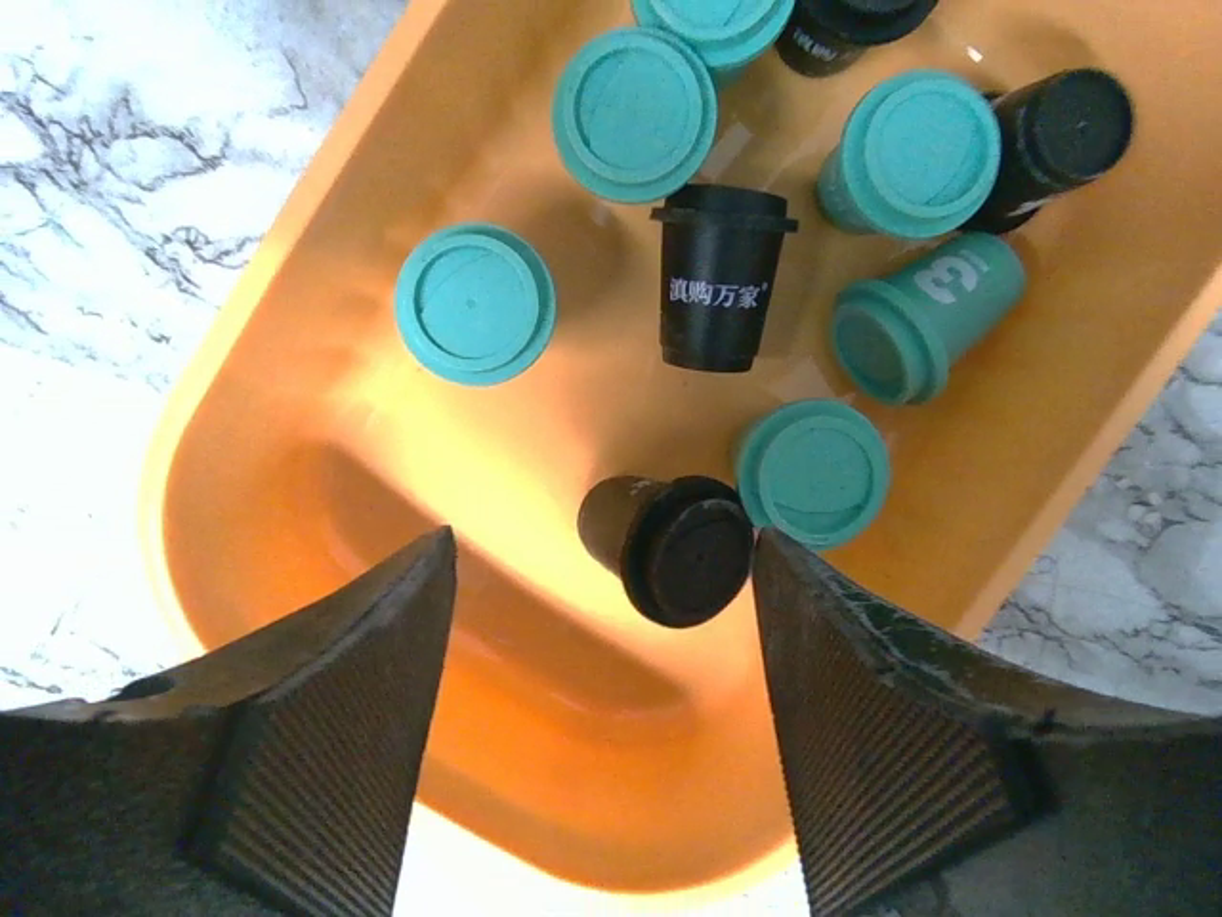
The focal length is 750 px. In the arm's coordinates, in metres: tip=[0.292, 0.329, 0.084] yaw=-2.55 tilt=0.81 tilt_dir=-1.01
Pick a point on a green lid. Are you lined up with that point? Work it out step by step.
Green lid: at (812, 467)
Spot straight below the gripper: (587, 529)
Error right in the picture ~ 0.053 m
Error up in the picture ~ 0.014 m
Picture right, in the arm's axes = (cos(yaw), sin(yaw)) = (cos(-2.55), sin(-2.55)) = (-0.830, -0.558)
Picture up, in the arm's axes = (-sin(yaw), cos(yaw)) = (0.558, -0.830)
Move = error right * picture right + error up * picture up = 0.053 * (-0.830, -0.558) + 0.014 * (0.558, -0.830) = (-0.036, -0.041) m
Target = tip + move = (0.292, 0.329) + (-0.036, -0.041) = (0.256, 0.288) m
Distance to move = sqrt((-0.036)**2 + (-0.041)**2) = 0.055 m
Lined up (within 0.02 m)? 0.055 >= 0.02, so no
